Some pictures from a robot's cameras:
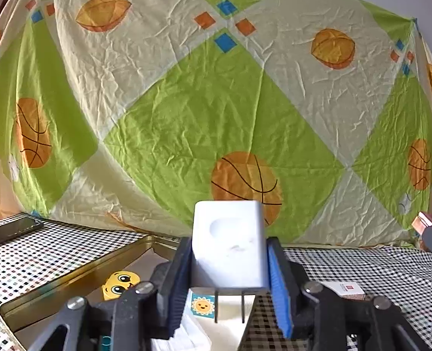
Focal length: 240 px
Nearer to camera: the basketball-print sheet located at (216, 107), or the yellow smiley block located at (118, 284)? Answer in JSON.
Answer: {"answer": "yellow smiley block"}
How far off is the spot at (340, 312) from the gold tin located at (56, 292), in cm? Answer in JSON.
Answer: {"answer_cm": 26.5}
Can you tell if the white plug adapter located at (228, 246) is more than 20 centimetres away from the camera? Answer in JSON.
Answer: {"answer": false}
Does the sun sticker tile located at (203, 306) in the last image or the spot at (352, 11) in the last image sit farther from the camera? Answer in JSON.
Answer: {"answer": "spot at (352, 11) in the last image"}
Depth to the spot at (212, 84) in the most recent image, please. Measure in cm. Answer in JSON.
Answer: {"answer_cm": 44.4}
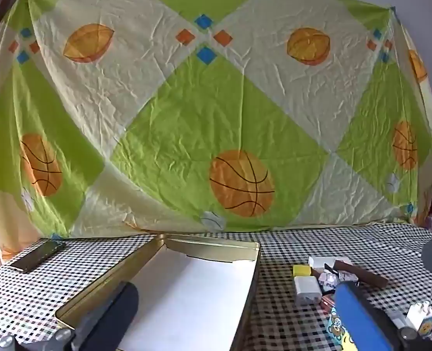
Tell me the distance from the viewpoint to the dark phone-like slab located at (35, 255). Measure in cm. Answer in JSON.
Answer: {"answer_cm": 40.8}
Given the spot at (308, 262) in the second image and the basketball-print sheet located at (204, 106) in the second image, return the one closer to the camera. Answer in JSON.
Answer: {"answer": "spot at (308, 262) in the second image"}
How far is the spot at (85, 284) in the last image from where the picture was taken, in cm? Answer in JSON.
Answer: {"answer_cm": 33.1}
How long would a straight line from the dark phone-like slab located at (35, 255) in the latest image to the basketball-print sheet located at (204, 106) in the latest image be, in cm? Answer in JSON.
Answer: {"answer_cm": 52.1}
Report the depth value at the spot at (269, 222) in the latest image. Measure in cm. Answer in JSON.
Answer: {"answer_cm": 57.3}
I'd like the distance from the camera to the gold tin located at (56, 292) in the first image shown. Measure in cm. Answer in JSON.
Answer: {"answer_cm": 18.7}
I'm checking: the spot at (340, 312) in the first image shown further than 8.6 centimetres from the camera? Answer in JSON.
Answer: {"answer": false}
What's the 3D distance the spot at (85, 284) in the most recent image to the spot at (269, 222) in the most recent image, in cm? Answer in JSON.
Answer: {"answer_cm": 44.2}
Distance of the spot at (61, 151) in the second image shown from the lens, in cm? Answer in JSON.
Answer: {"answer_cm": 49.8}
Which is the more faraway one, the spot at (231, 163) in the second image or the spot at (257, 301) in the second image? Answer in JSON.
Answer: {"answer": "spot at (231, 163) in the second image"}
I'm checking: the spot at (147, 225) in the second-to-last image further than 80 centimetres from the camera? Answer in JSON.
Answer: {"answer": false}
